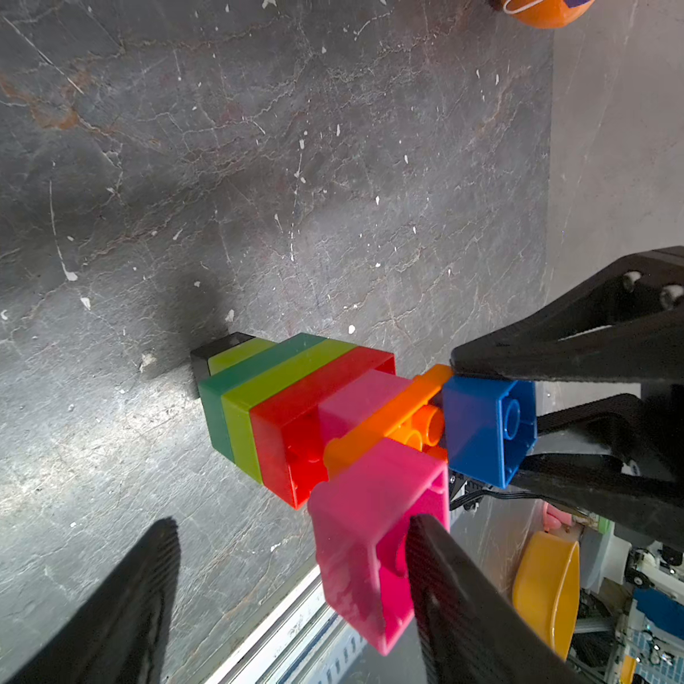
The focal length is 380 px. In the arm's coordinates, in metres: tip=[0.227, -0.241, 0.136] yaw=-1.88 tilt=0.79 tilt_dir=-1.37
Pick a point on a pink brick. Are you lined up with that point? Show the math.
Pink brick: pixel (374, 550)
Going straight down, the gripper lands at: (293, 544)
Offset right in the image ≈ 0.005 m
Offset up in the image ≈ 0.007 m
Image right, in the arm's axes = (cos(yaw), sin(yaw)) = (cos(-1.88), sin(-1.88)) = (-0.304, -0.953)
Image up, in the arm's axes = (-sin(yaw), cos(yaw)) = (0.953, -0.304)
Move = offset right × image right + offset up × image up = 0.005 × (-0.304, -0.953) + 0.007 × (0.953, -0.304) = (0.005, -0.007) m
Target = tip + move = (0.227, -0.241) + (0.005, -0.007) = (0.232, -0.248) m
Length of the move = √(0.005² + (-0.007)²) = 0.009 m
Lined up (within 0.02 m)? 0.009 < 0.02, so yes
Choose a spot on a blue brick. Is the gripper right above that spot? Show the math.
Blue brick: pixel (486, 431)
Going straight down, the gripper lands at: (293, 544)
Offset right in the image ≈ 0.065 m
Offset up in the image ≈ 0.017 m
Image right, in the arm's axes = (cos(yaw), sin(yaw)) = (cos(-1.88), sin(-1.88)) = (-0.304, -0.953)
Image up, in the arm's axes = (-sin(yaw), cos(yaw)) = (0.953, -0.304)
Move = offset right × image right + offset up × image up = 0.065 × (-0.304, -0.953) + 0.017 × (0.953, -0.304) = (-0.004, -0.067) m
Target = tip + move = (0.227, -0.241) + (-0.004, -0.067) = (0.223, -0.308) m
Length of the move = √((-0.004)² + (-0.067)²) = 0.067 m
Lined up (within 0.02 m)? 0.067 ≥ 0.02, so no
